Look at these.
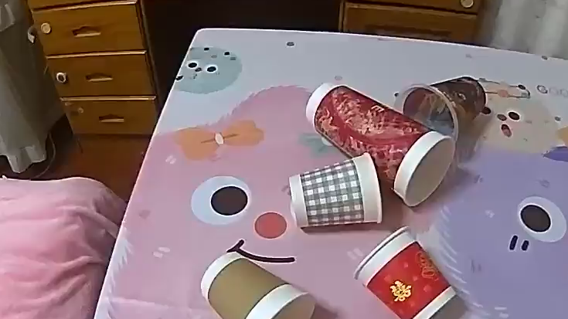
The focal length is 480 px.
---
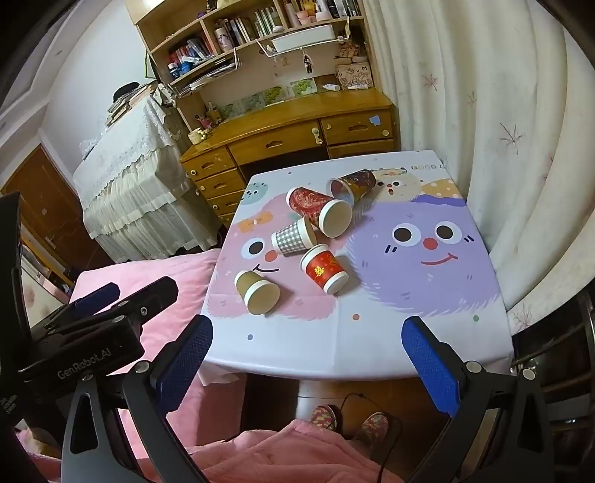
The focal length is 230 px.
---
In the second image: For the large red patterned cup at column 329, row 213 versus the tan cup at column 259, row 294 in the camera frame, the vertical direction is up.
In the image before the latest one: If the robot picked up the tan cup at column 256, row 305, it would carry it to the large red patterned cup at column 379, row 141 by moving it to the right in the frame.
